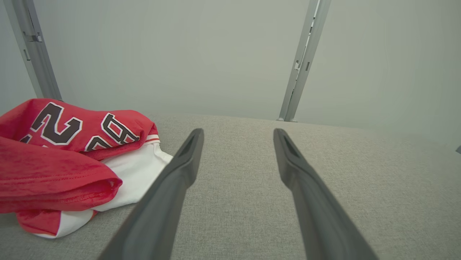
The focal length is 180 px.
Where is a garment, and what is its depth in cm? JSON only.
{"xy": [68, 158], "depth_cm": 18.7}
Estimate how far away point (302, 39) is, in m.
0.66
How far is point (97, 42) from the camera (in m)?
0.63
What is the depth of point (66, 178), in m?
0.18
